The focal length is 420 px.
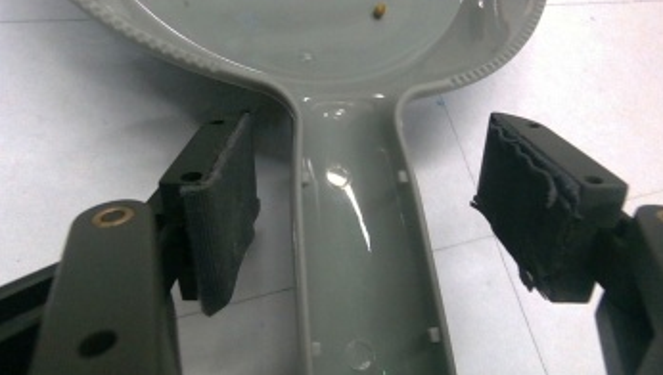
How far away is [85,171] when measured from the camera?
11.3 centimetres

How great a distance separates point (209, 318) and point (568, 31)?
0.18 metres

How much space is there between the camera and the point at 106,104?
12.0 centimetres

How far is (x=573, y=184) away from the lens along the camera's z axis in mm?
74

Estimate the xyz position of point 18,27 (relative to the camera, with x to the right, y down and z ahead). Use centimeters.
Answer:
(-9.1, -4.7, 12.2)

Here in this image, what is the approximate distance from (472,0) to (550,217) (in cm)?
12.1

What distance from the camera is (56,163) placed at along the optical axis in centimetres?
11.2

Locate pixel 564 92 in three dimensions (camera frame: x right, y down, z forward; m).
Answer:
(0.095, -0.039, 0.165)

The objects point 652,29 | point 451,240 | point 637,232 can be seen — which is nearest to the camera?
point 637,232

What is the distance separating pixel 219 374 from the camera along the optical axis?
10.4 cm

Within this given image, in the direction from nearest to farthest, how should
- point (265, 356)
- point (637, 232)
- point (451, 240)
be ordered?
point (637, 232), point (265, 356), point (451, 240)

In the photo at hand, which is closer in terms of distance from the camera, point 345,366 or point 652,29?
point 345,366

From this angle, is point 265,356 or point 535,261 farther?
point 265,356

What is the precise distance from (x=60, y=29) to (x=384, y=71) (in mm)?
101

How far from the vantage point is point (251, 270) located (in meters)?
0.12

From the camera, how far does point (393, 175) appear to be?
0.09 m

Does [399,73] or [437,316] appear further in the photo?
[399,73]

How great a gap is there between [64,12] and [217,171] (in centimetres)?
9.7

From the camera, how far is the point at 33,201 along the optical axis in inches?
4.23

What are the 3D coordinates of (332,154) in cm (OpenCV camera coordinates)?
(0.0, -0.8, 10.0)

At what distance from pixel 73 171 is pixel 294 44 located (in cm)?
7.6

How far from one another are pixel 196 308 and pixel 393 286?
55mm

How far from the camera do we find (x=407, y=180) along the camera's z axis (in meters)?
0.09
